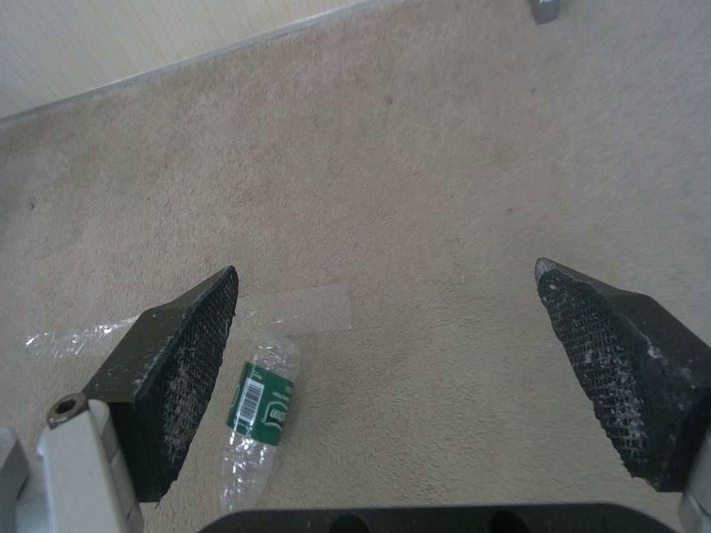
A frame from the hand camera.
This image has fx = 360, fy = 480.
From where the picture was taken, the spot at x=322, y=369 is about 40.0 cm away.
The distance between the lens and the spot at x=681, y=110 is 40.4 cm.
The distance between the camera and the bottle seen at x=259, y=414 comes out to 36.7 cm.
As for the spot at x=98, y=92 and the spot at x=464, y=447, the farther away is the spot at x=98, y=92.
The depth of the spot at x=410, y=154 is 47.9 cm.
